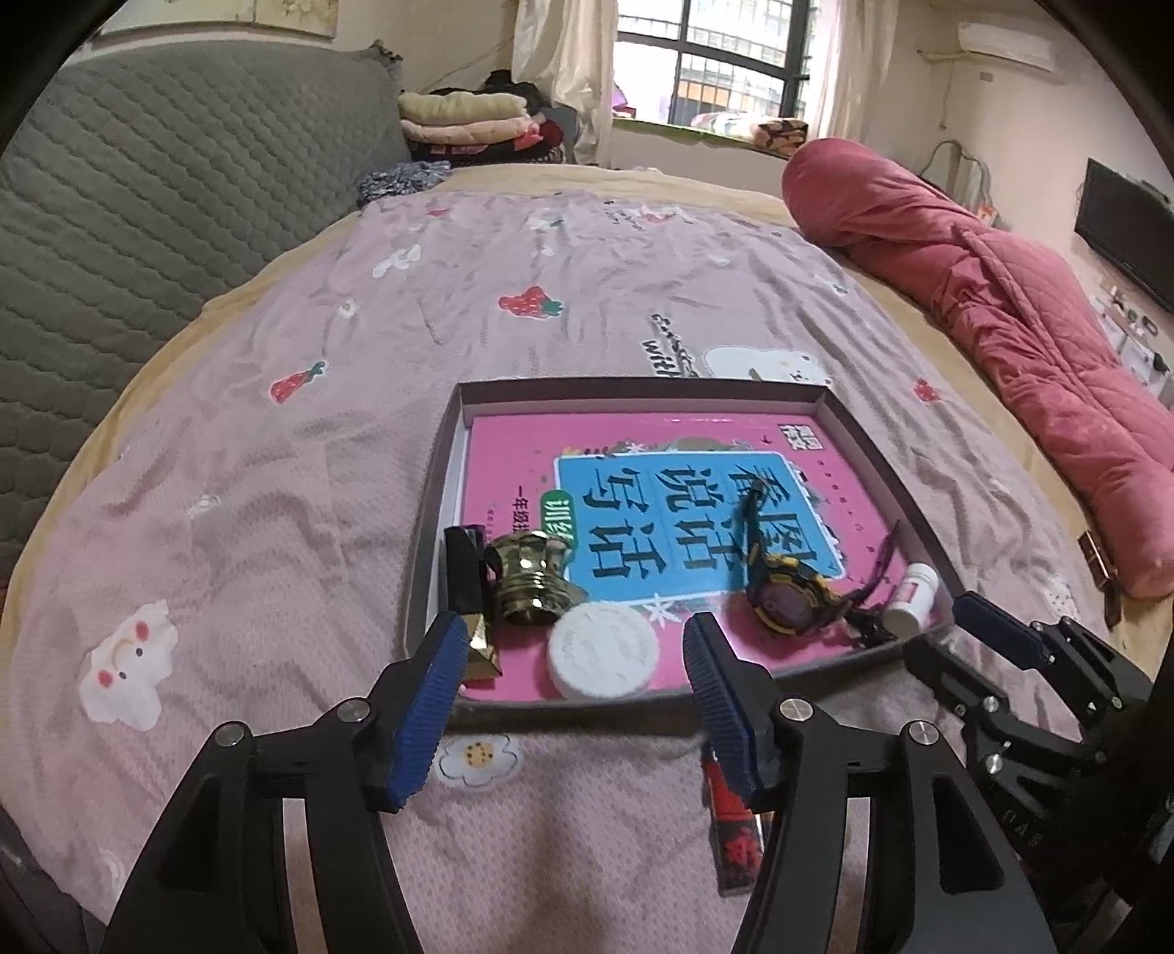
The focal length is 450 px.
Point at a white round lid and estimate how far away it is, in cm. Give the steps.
Location: (604, 650)
Edge pixels: (547, 650), (659, 650)
Apparent span = 659 − 547 = 112 px
Real span ≈ 4.9 cm
Depth = focal length × real span / apparent span = 450 × 4.9 / 112 = 19.7 cm
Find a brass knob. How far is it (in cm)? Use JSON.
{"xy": [529, 580], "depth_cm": 19.7}
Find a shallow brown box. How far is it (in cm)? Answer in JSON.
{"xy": [858, 450], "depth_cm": 30.3}
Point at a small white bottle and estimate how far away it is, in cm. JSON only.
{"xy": [914, 599], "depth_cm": 19.7}
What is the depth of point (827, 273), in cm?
65.5
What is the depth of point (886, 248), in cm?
71.9
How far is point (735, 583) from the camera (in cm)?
23.7
